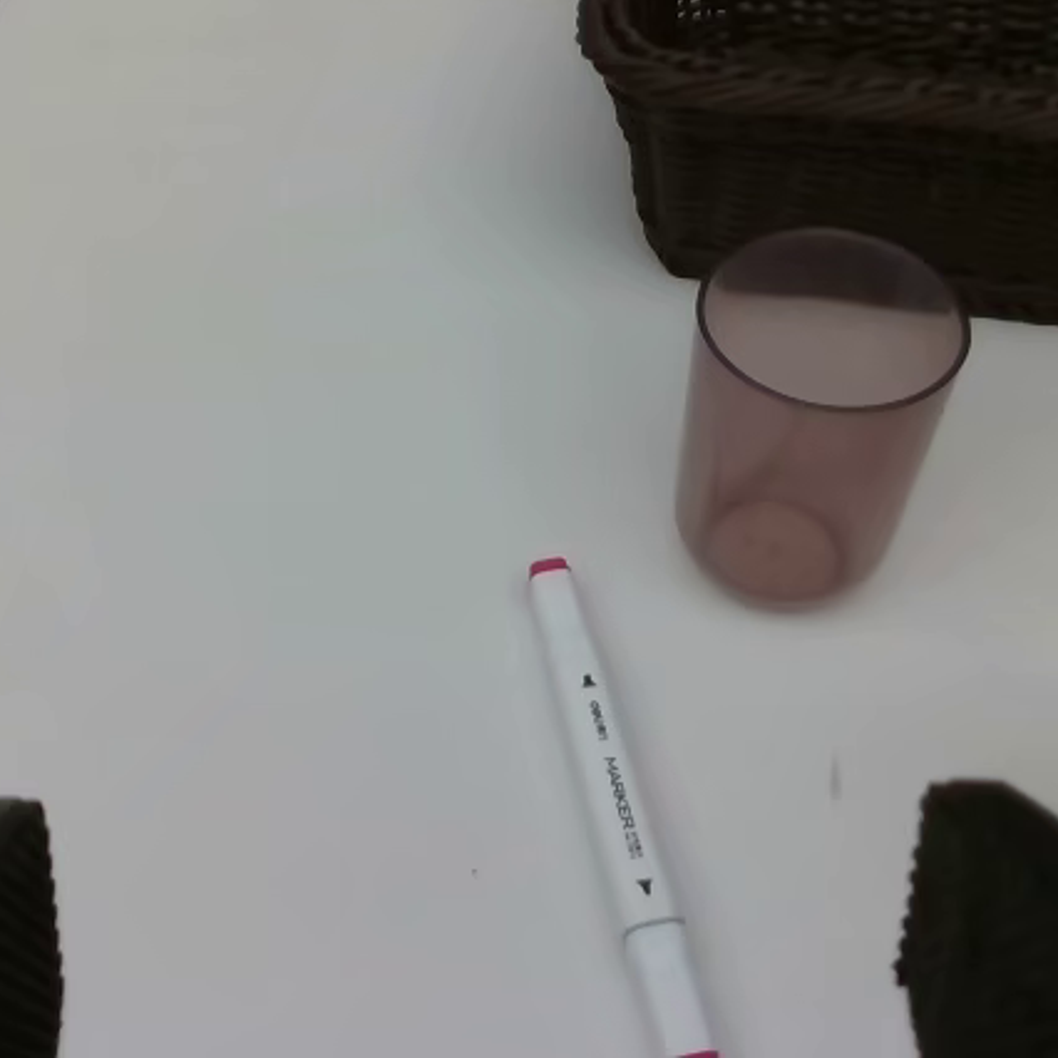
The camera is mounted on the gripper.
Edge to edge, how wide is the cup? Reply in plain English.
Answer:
5.8 cm or so.
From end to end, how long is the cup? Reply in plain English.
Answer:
Around 10.1 cm long.
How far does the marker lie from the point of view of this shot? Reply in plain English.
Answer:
Approximately 35.8 cm.
